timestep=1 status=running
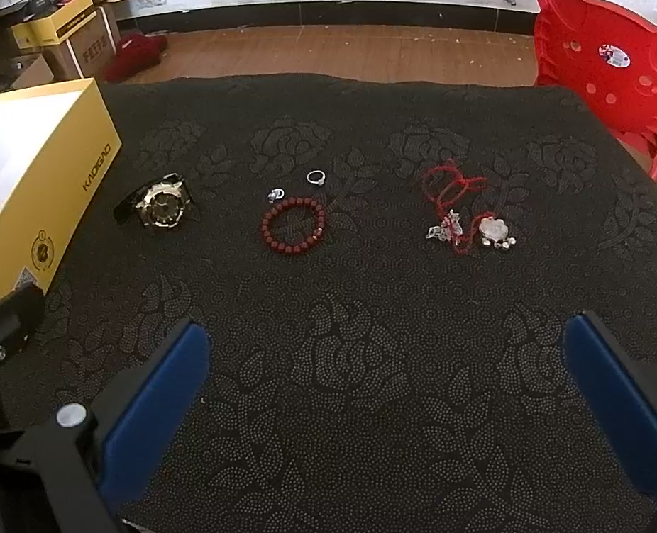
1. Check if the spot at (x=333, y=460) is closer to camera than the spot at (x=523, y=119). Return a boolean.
True
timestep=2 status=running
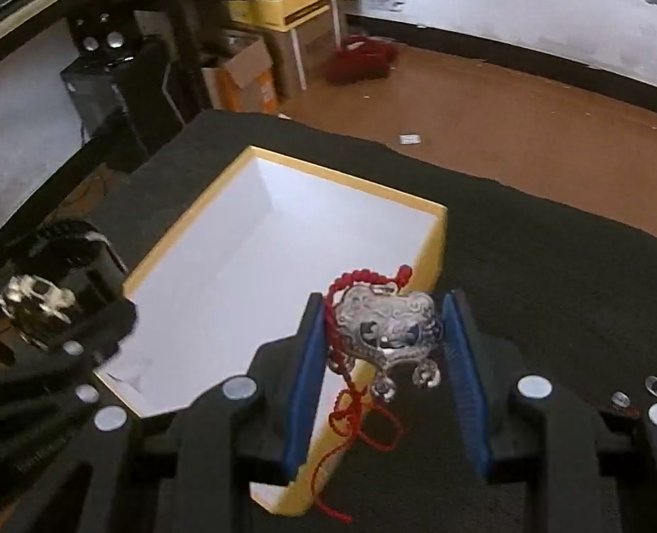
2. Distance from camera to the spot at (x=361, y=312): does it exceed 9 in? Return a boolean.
False
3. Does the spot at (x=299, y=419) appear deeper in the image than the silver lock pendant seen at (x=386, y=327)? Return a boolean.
False
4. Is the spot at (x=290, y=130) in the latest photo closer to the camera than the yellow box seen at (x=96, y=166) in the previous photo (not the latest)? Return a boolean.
False
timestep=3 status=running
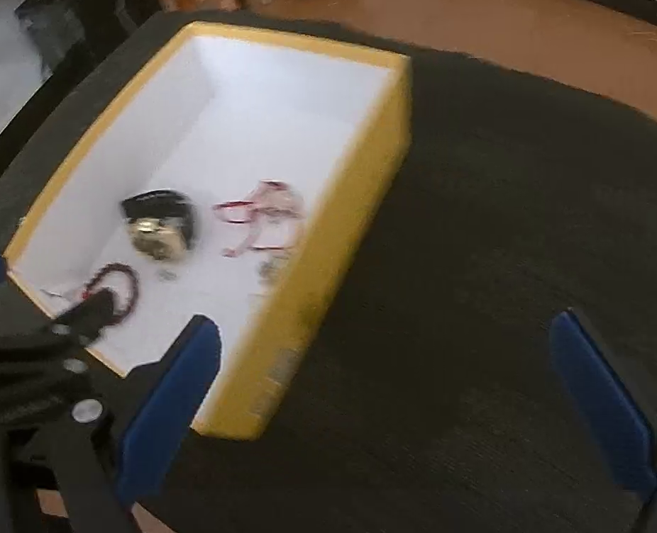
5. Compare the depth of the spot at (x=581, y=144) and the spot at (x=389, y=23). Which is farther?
The spot at (x=389, y=23).
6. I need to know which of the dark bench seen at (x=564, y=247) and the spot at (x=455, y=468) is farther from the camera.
The dark bench seen at (x=564, y=247).
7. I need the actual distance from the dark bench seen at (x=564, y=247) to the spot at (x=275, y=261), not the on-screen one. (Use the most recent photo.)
10.1 in.
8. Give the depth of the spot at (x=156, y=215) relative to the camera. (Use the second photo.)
24.0 in.
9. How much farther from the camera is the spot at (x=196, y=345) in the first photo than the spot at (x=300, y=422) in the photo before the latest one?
1.3 in.
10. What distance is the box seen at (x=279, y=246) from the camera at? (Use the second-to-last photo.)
21.2 in.
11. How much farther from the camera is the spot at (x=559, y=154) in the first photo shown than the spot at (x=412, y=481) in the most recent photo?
6.5 in.
